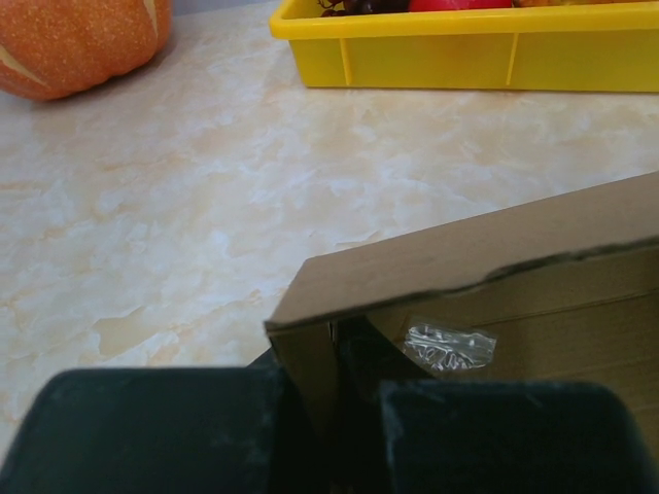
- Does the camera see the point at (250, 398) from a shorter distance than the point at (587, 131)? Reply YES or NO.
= YES.
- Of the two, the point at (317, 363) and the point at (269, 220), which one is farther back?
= point at (269, 220)
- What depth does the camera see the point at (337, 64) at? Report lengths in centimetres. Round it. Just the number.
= 33
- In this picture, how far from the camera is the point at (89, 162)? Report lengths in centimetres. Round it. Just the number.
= 35
